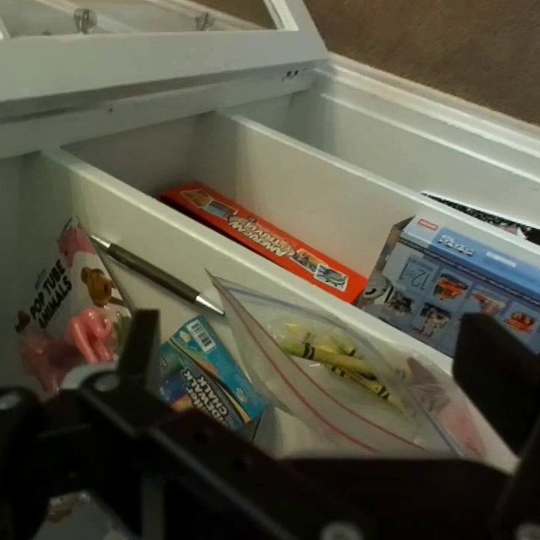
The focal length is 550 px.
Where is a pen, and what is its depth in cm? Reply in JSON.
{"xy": [122, 256], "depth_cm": 45.8}
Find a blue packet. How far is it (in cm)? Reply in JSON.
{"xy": [205, 383], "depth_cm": 42.3}
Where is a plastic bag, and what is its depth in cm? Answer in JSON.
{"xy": [332, 376], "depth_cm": 37.4}
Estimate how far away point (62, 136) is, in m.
0.493
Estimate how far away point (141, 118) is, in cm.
57.7
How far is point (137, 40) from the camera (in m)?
0.548
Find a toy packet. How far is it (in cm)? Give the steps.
Position in the image: (192, 197)
Endpoints: (174, 188), (361, 290)
Span in the image = sqrt((361 - 174)**2 + (290 - 188)**2) = 213 px
Physical span ~ 26.8 cm
Distance = focal length * physical span / span in the image = 550 * 26.8 / 213 = 69.2 cm
